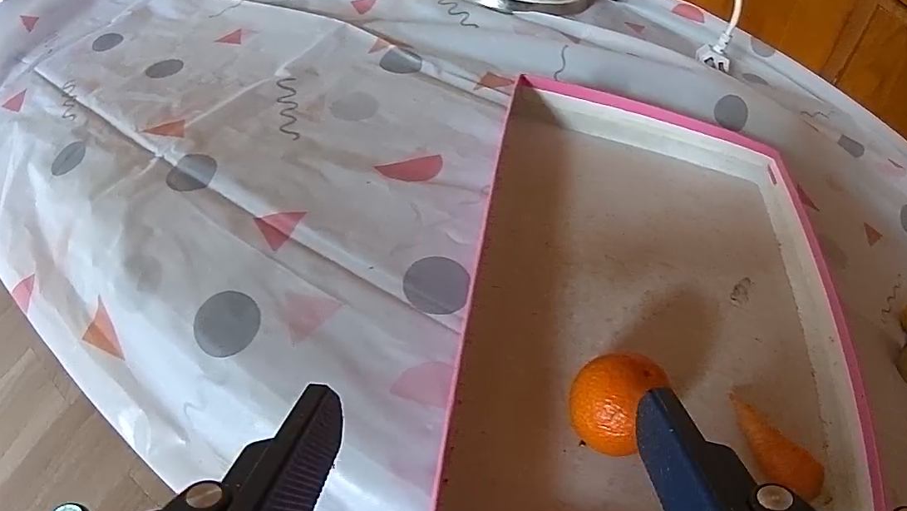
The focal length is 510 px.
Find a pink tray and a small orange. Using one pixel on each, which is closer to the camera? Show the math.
Pink tray: pixel (646, 229), depth ≈ 26.7 cm
Small orange: pixel (608, 387), depth ≈ 16.4 cm
Compare the depths: 16.4 < 26.7
Answer: small orange
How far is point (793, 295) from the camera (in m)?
0.256
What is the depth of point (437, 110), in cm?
31.1
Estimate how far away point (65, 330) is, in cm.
19.0
